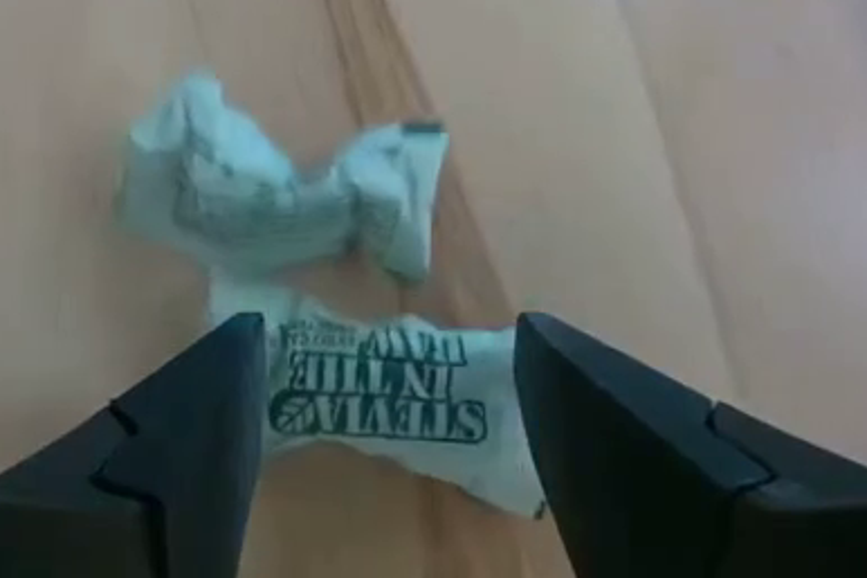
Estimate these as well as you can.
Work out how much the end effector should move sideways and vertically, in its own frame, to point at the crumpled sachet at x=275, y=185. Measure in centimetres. It's 2.0 centimetres left and 2.2 centimetres up.
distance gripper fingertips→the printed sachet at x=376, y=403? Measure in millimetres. 9 millimetres, roughly.
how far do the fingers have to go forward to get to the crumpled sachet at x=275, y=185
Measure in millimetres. Roughly 12 millimetres.
